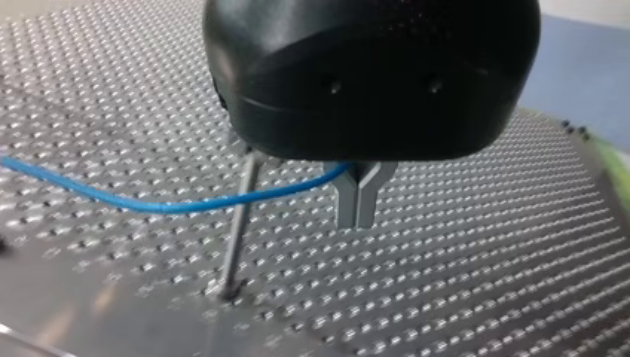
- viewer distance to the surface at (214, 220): 33 centimetres
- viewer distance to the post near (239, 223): 25 centimetres
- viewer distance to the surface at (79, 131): 37 centimetres
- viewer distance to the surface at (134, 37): 56 centimetres
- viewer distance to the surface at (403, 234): 39 centimetres
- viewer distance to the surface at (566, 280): 40 centimetres
